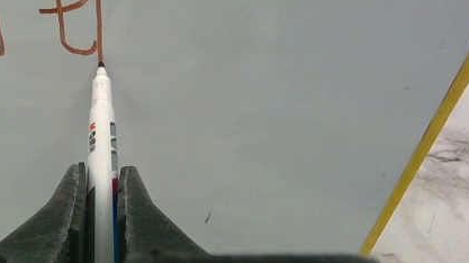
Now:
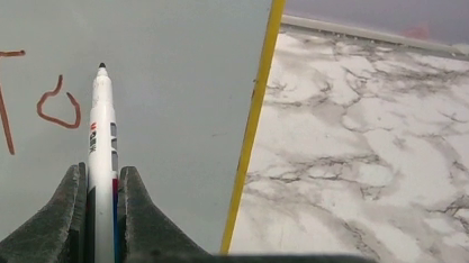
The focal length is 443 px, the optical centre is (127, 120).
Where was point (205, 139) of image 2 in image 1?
[395, 91]
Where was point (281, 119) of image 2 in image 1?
hidden
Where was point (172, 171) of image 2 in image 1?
[344, 125]
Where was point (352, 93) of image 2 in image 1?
out of view
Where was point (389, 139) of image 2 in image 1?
out of view
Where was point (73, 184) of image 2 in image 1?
on the gripper
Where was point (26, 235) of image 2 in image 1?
on the gripper
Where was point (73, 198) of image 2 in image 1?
on the gripper
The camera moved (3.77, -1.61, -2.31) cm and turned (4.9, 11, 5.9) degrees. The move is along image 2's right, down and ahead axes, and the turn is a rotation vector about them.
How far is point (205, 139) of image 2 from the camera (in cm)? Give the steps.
Same point in image 1: (395, 91)
Lens distortion: small
With the camera's turn undone = (395, 91) rotated by (-4.9, -11, -5.9) degrees = (287, 109)
Shift in x = 287 − 205 = 82 px
Pixels from centre = 287 − 127 = 160 px
Depth = (focal length × move right − pixels from centre × move ahead) / shift = (443 × 3.77 − 160 × (-2.31)) / 82 = (1670.11 − (-369.6)) / 82 = 2039.71 / 82 = 24.9 cm
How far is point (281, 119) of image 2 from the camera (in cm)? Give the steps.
Same point in image 1: hidden, so can't triangulate
Depth by eye ≈ 47.5 cm
